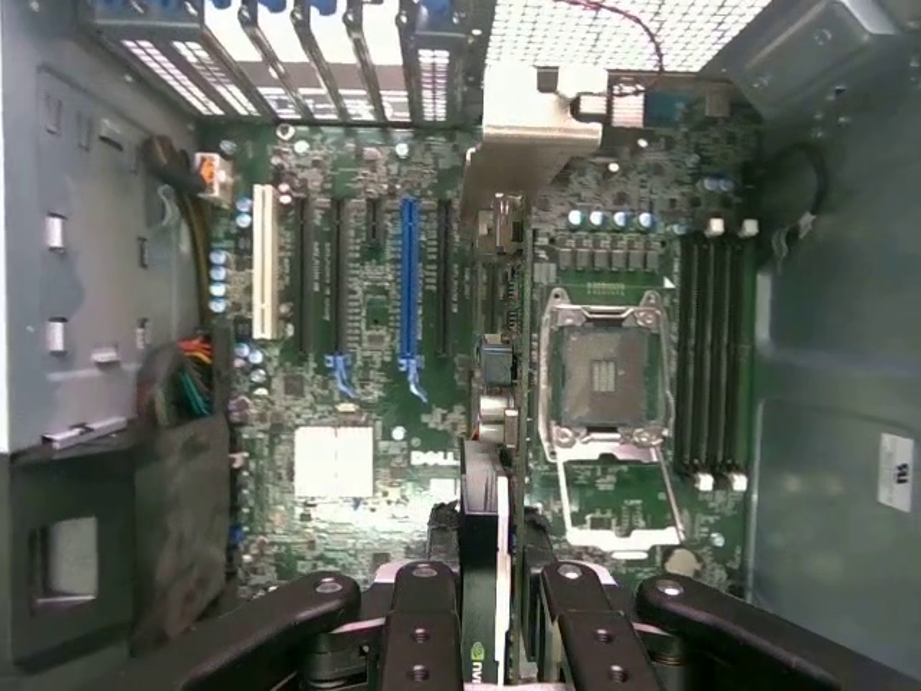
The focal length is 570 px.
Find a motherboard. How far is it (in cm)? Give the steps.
Location: (360, 363)
Opposite edges: (236, 356), (747, 346)
Apparent size = sqrt((747 - 236)^2 + (356 - 346)^2) = 511 px
Real size ≈ 30.0 cm
Depth = focal length * real size / apparent size = 570 * 30.0 / 511 = 33.5 cm
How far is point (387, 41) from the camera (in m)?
0.230
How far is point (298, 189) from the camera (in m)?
0.325
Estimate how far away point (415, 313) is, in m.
0.328
